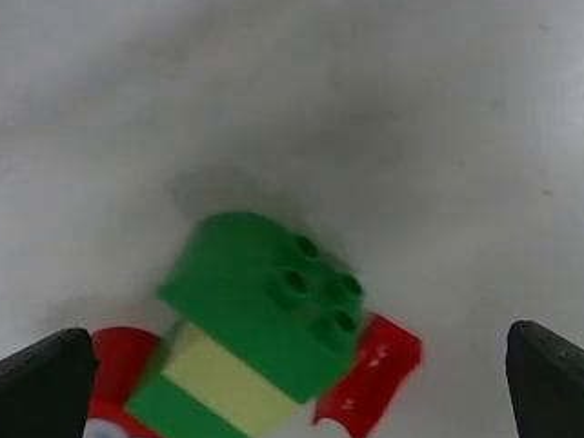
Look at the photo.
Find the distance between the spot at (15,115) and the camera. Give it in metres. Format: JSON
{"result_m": 0.190}
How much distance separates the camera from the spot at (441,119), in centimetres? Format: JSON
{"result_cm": 17.2}
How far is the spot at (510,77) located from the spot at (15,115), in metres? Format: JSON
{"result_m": 0.125}
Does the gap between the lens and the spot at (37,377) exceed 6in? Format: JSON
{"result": false}
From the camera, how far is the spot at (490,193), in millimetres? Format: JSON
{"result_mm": 179}
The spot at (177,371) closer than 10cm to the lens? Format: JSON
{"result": false}
